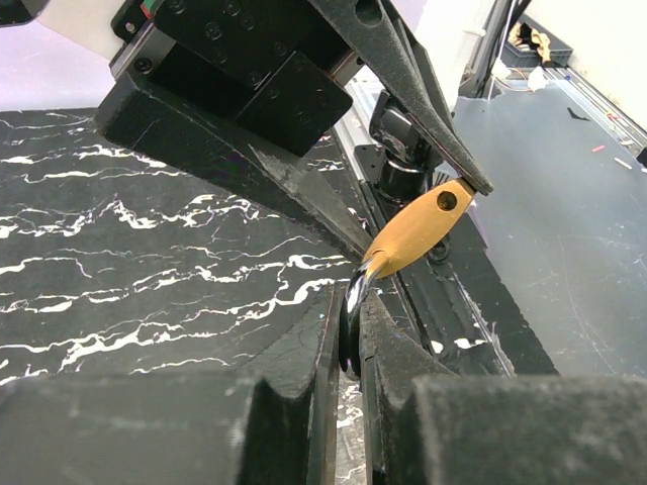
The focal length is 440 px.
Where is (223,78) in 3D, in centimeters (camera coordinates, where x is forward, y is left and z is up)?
(16.2, 3.6, 6.0)

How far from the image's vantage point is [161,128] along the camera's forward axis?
0.493ft

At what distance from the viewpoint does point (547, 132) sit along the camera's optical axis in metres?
0.735

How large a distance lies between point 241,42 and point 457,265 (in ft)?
1.375

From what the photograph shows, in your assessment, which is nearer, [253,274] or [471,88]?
[253,274]

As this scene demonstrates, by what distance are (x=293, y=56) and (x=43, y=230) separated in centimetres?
45.0

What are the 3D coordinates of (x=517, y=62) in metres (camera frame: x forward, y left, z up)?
(2.309, -1.061, 0.987)

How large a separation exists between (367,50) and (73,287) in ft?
1.381

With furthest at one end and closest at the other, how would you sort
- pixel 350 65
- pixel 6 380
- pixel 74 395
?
pixel 6 380
pixel 350 65
pixel 74 395

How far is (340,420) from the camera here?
1.264ft

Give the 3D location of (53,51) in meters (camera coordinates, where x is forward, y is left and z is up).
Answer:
(0.618, 0.364, 0.259)

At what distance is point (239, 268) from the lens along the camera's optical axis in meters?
0.487

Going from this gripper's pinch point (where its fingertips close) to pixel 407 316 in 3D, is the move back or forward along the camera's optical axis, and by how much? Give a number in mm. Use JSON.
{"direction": "forward", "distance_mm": 314}

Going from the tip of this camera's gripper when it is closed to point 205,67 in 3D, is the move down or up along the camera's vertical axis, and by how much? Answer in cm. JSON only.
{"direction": "up", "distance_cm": 8.1}

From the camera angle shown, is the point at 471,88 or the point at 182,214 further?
the point at 471,88

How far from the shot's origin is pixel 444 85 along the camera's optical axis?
17.56 inches

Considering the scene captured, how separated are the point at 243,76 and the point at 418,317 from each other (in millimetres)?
359

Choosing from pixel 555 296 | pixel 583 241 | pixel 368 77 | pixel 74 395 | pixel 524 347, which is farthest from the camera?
pixel 368 77

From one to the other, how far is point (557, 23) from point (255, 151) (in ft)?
10.491

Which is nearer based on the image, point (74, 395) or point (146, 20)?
point (74, 395)

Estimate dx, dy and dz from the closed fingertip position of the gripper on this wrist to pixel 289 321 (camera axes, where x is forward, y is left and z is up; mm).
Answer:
(298, 43, -61)

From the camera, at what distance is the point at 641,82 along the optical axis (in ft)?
7.223

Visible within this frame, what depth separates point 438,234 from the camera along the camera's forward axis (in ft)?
0.509

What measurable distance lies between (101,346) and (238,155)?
13.09 inches

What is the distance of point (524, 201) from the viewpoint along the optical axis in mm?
607

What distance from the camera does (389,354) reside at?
0.285ft

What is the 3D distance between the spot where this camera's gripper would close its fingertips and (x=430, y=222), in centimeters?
3.9
